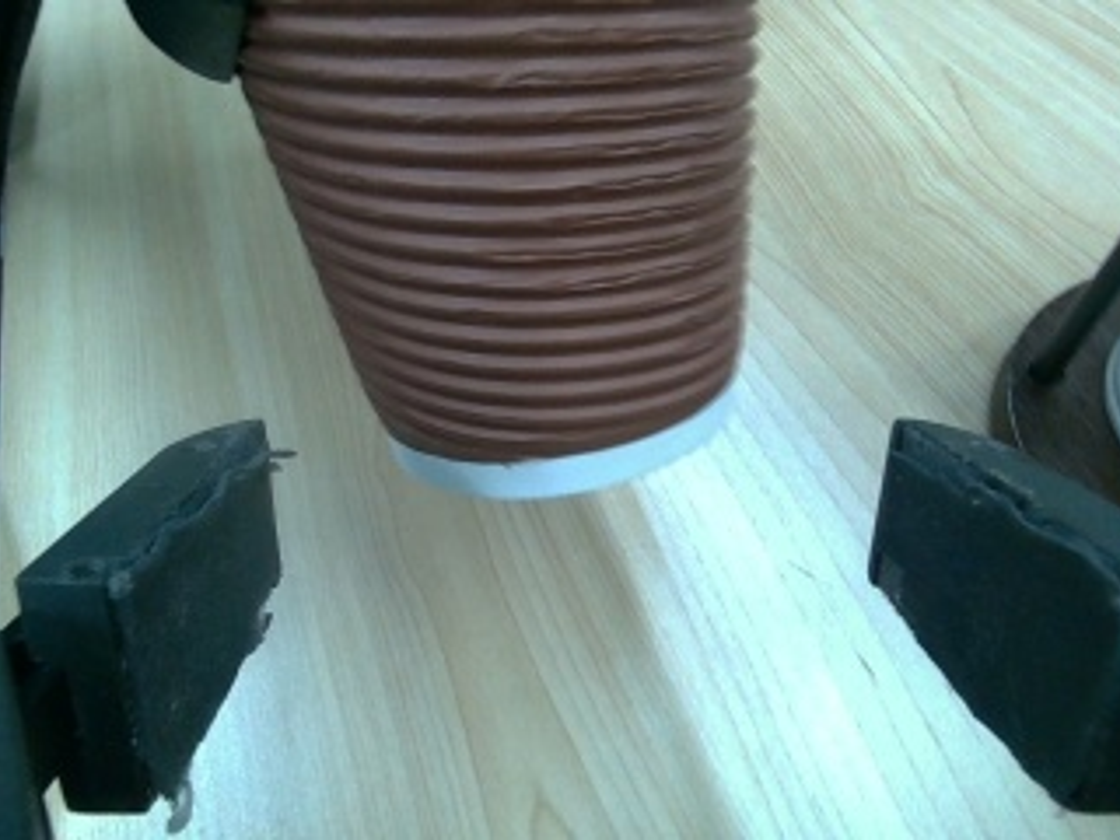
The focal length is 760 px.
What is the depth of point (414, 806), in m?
0.171
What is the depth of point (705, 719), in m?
0.172
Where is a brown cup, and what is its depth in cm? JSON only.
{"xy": [512, 141], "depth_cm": 8.1}
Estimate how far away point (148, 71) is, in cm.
34.4
